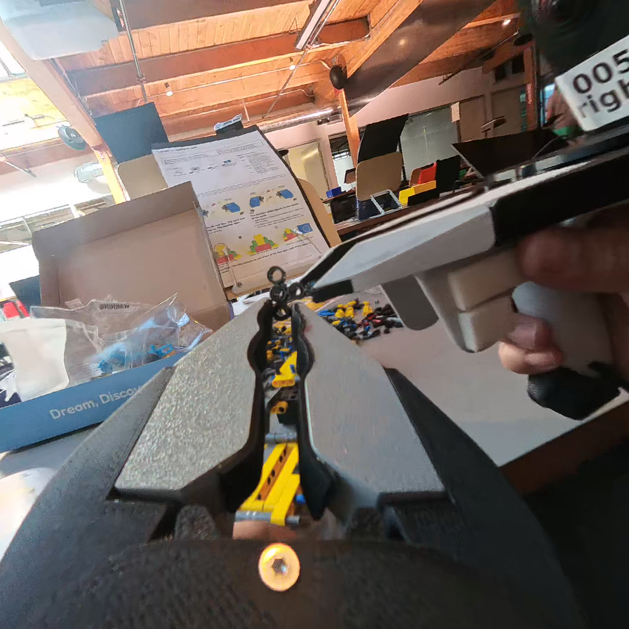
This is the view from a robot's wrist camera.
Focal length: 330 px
How far from point [238, 238] is the grey tabletop seen at [457, 389] in centimetres? -> The 3D distance between the grey tabletop seen at [457, 389] and point [238, 238] comes to 56.8 cm.
What's the distance to the grey tabletop seen at [457, 389] from the camera position in centimetres? -> The camera's distance to the grey tabletop seen at [457, 389] comes out to 28.8 cm.
Would point [189, 277] be more than 100 cm from the camera in this shot? -> no
In the actual world, point [382, 3] is how far from point [197, 50] in centimetres? -> The distance from point [382, 3] to point [197, 50] is 284.5 cm.
From the camera, how far is point [413, 374] in centimetres? -> The depth of point [413, 374] is 32.8 cm.
Where along the depth axis is point [197, 50], counting from the camera in centimetres? -> Point [197, 50] sits 490.9 cm from the camera.
point [380, 204] or point [382, 3] nearer to camera -> Comparing how far point [380, 204] and point [382, 3] are from the camera, the nearer is point [380, 204].
Depth ordering question: point [238, 238] in front of point [568, 255] relative to the camera? -> no
